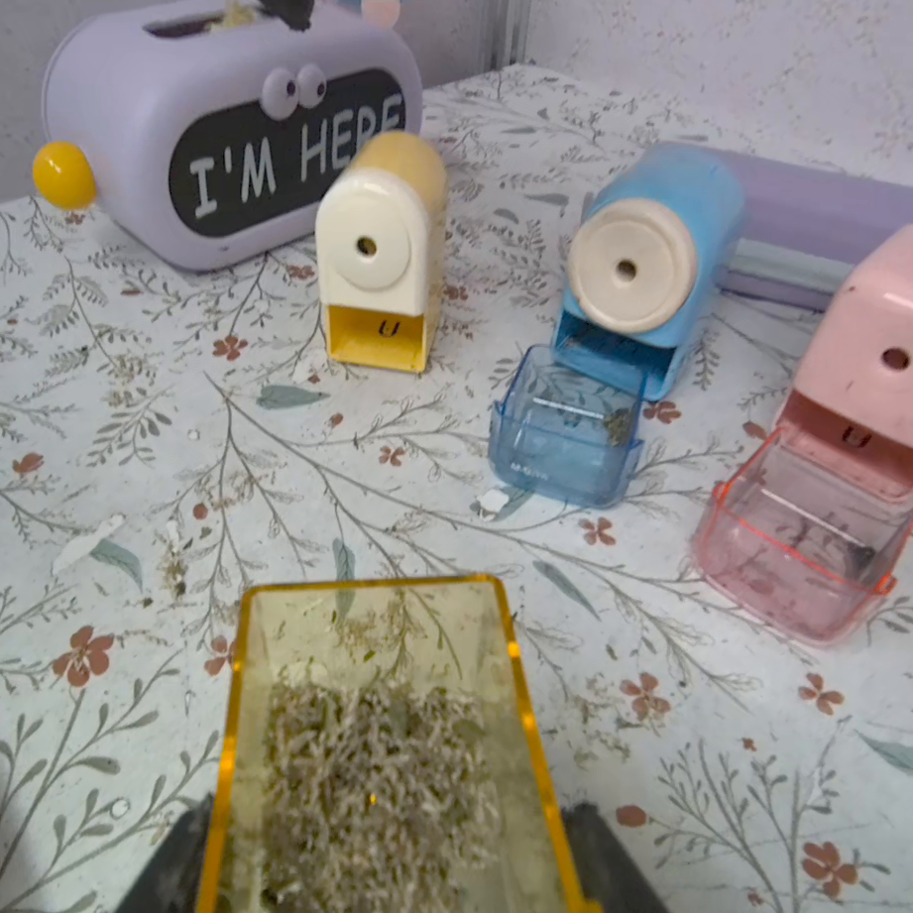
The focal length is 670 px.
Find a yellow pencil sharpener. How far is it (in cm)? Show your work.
Pixel: (382, 209)
Edges: (315, 246), (443, 255)
Size in the image = sqrt((443 - 315)**2 + (255 - 246)**2) = 128 px
Real size ~ 5.3 cm
Depth = focal length * real size / size in the image = 670 * 5.3 / 128 = 27.7 cm
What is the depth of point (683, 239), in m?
0.245
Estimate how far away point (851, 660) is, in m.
0.216
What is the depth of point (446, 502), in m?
0.263
